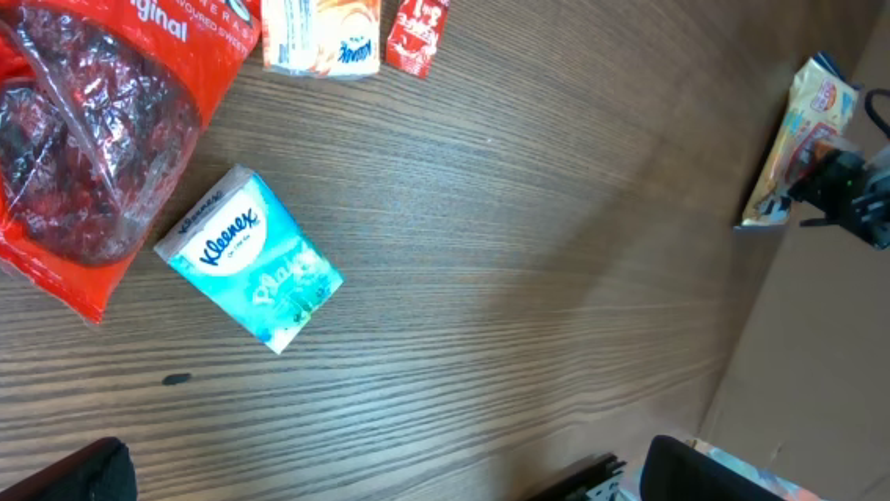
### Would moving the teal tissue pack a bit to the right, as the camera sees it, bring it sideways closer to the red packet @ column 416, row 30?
yes

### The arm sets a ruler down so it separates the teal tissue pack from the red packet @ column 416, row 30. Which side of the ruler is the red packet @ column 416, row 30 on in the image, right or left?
right

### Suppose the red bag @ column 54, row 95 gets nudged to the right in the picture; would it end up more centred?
yes

